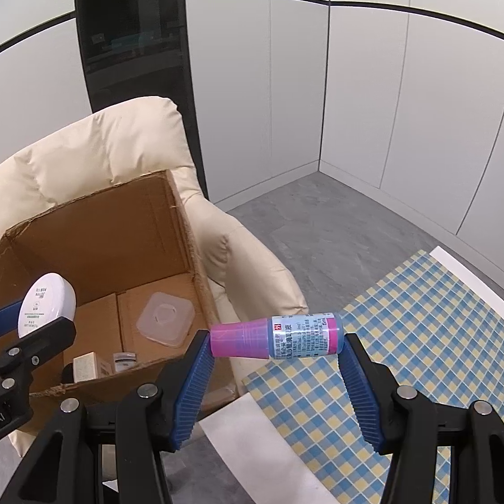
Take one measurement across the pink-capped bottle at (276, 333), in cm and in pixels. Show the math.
Real size ≈ 1.8 cm
Endpoints: (275, 316), (278, 358)
Apparent size = √((278 − 275)² + (358 − 316)²) = 42 px
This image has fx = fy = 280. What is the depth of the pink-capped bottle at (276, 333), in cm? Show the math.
Distance from the camera = focal length × real size ÷ apparent size = 280 × 1.8 ÷ 42 = 12.0 cm
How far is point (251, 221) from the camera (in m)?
1.299
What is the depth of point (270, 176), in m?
1.399
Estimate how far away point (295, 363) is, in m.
0.352
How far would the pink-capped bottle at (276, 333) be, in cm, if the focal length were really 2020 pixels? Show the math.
Distance from the camera = focal length × real size ÷ apparent size = 2020 × 1.8 ÷ 42 = 86.6 cm
